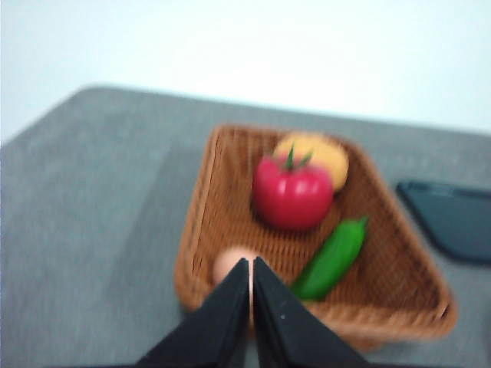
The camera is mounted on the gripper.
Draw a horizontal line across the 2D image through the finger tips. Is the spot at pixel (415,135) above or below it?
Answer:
above
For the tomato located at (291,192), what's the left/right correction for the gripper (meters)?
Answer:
0.037 meters right
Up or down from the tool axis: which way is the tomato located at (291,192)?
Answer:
down
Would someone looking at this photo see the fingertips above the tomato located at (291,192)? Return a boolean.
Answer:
false
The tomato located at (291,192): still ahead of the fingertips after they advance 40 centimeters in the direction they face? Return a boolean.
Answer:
false
